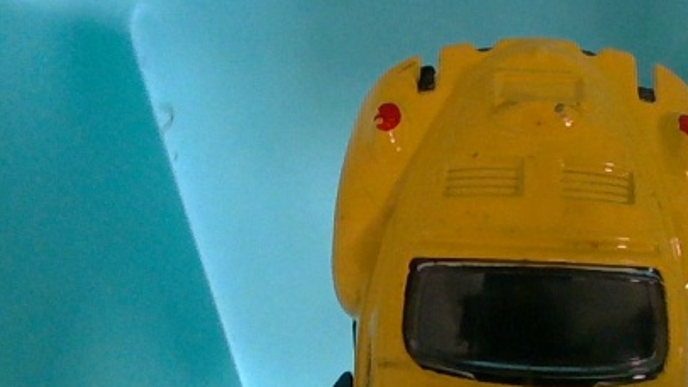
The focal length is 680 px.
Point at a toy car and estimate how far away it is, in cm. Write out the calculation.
Position in the image: (522, 328)
Opposite edges: (356, 335), (687, 335)
Size in pixels = 687 - 356 = 331 px
Physical size ≈ 3.5 cm
Distance = focal length · physical size / size in pixels = 680 · 3.5 / 331 = 7.2 cm
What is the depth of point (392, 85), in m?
0.08
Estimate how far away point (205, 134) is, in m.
0.19
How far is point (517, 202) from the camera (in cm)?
6.9
